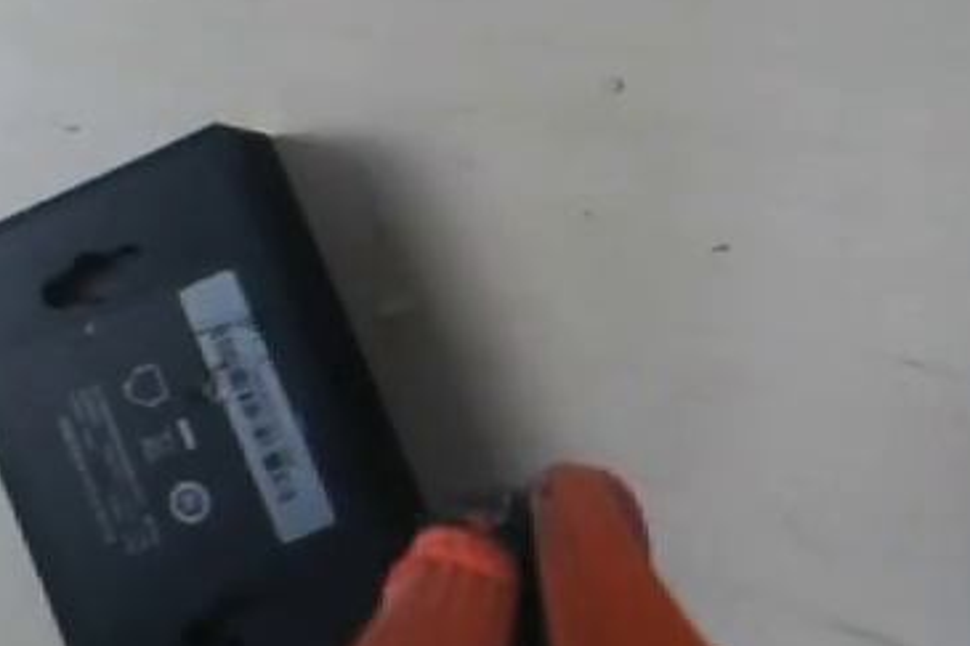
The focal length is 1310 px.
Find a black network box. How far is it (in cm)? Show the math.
Position in the image: (208, 479)
Endpoints: (14, 509), (364, 370)
Span in pixels = sqrt((364 - 14)^2 + (509 - 370)^2) = 377 px
Real span ≈ 5.5 cm
Depth = focal length * real span / span in pixels = 1310 * 5.5 / 377 = 19.1 cm
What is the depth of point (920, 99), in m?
0.199
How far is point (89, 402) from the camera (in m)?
0.194
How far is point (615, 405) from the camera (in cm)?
20.5
